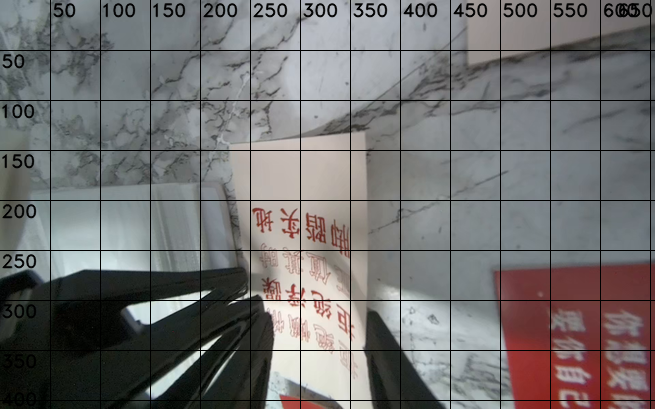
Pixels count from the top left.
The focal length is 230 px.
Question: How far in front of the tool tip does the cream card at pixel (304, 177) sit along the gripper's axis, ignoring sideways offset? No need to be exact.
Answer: 0.05 m.

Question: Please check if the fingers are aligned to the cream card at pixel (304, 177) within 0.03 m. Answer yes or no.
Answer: No.

